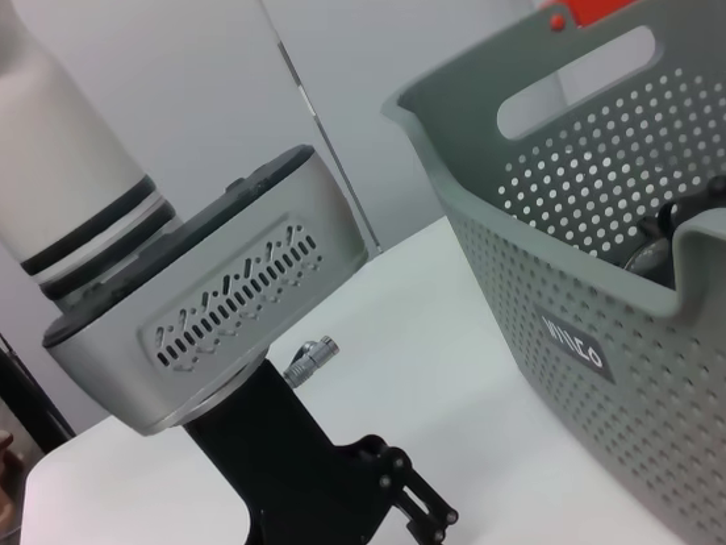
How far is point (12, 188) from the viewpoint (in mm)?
275

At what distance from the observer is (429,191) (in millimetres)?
827

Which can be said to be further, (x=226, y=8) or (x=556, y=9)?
(x=226, y=8)

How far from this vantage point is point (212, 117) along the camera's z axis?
756 millimetres

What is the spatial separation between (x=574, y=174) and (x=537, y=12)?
0.100m

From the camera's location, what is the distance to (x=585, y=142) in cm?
49.3

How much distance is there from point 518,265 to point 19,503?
215.8 cm

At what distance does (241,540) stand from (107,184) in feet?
0.879

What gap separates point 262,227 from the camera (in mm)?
273

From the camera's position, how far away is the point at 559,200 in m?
0.496

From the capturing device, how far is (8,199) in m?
0.277

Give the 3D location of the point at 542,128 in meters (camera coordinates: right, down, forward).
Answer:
(0.108, -0.087, 0.481)

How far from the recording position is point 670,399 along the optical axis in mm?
272

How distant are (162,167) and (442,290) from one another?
0.309 metres

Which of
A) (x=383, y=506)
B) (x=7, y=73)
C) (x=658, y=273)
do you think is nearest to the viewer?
(x=7, y=73)

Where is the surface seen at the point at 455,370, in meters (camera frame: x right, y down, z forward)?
(0.061, 0.065, 0.527)

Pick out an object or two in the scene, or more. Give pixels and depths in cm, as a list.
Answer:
- bin (616, 274): 25.6 cm

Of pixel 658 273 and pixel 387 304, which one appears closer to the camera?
pixel 658 273
